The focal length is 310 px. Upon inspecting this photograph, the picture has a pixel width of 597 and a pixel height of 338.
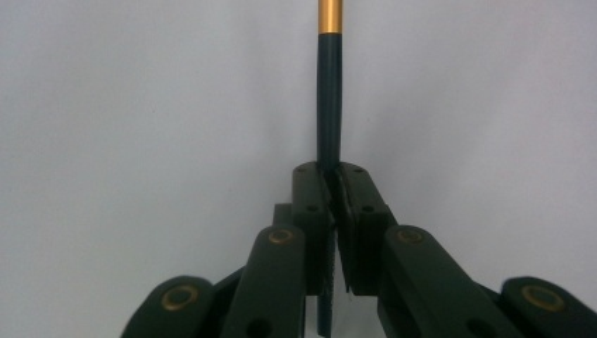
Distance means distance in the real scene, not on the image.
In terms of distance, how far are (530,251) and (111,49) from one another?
19.1 cm

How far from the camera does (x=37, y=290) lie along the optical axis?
0.114 metres

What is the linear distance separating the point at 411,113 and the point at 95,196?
13.0 cm

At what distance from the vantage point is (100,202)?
4.59 inches

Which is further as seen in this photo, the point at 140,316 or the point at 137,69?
the point at 137,69

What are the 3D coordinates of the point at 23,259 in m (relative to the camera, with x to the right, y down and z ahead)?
(-0.103, 0.034, 0.114)

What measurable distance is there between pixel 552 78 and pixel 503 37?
1.12 inches

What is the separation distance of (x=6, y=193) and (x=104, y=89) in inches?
2.09

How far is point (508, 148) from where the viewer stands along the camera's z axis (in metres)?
0.131

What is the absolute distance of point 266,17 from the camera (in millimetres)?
124

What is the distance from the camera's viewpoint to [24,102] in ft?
0.378

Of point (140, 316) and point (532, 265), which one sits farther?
point (532, 265)

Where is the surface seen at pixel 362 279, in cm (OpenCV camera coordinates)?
(1.5, 2.7, 7.4)

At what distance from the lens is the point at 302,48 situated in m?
0.124

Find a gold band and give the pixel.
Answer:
[330,17]

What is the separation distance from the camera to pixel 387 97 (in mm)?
127

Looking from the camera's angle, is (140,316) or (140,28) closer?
(140,316)

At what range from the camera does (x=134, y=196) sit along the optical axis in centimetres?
11.8
